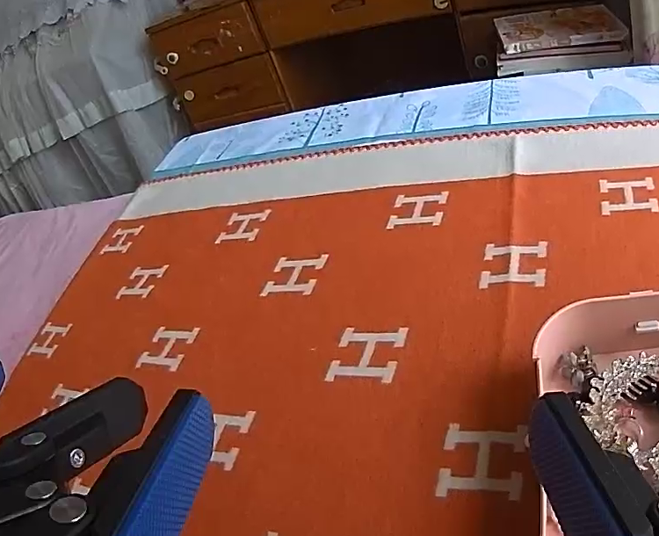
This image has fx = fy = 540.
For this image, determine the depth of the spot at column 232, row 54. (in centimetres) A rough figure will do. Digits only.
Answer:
139
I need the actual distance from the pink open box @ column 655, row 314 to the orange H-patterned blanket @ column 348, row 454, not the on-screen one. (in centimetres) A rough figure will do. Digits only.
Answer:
19
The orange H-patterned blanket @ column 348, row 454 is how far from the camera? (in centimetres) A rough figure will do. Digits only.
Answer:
30
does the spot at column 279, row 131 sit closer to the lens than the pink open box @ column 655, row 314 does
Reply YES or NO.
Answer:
NO
